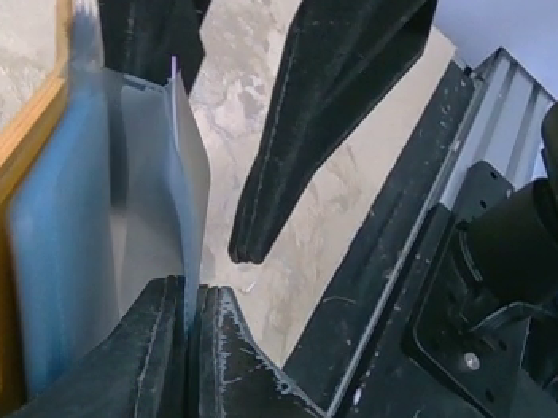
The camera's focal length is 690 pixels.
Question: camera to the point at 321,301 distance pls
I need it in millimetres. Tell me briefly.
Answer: From the viewpoint of this photo, the point at 321,301 is 356 millimetres away.

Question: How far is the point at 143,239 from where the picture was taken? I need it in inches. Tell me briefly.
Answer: The distance between the lens and the point at 143,239 is 5.2 inches.

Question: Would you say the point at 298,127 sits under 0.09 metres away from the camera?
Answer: No.

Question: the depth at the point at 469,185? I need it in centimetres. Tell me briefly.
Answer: The range from the camera to the point at 469,185 is 48.0 centimetres.

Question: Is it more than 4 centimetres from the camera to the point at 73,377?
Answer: Yes.

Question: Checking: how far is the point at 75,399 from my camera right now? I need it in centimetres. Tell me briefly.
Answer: Relative to the camera, the point at 75,399 sits at a depth of 8.2 centimetres.

